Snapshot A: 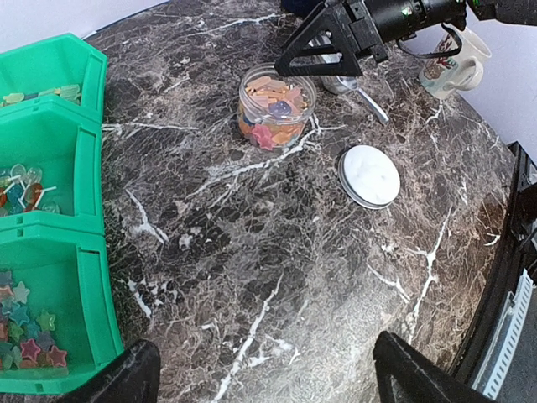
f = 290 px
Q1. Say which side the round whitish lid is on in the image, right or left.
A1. right

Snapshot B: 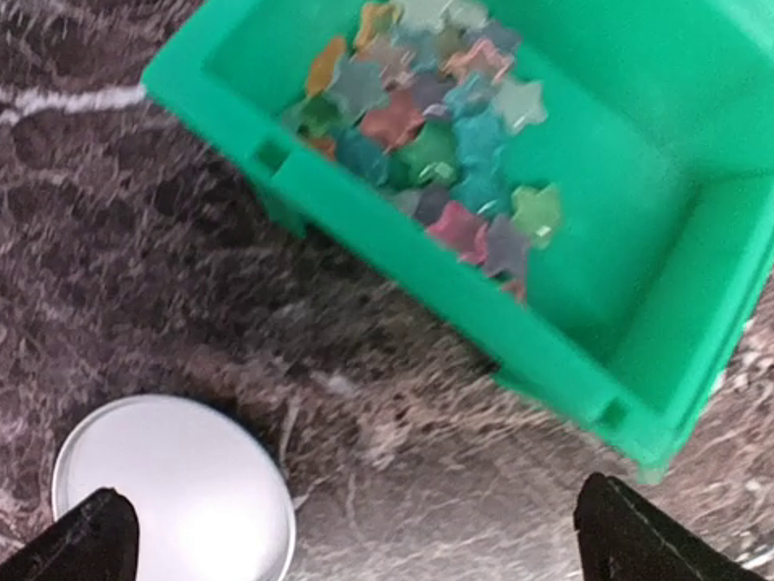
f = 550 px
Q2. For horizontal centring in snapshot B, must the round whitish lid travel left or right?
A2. right

